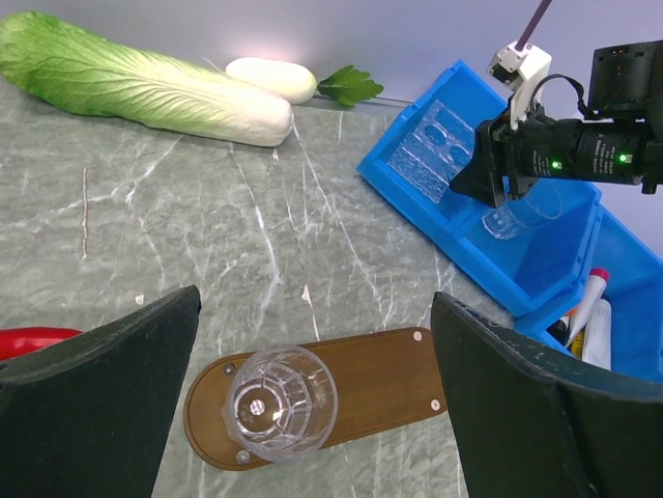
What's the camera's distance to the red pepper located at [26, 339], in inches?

9.8 inches

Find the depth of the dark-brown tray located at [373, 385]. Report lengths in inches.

17.0 inches

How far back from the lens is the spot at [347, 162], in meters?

0.589 meters

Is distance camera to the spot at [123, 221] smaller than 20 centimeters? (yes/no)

no

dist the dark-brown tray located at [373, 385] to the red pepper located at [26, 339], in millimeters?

310 millimeters

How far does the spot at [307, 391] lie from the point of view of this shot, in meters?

0.348 meters

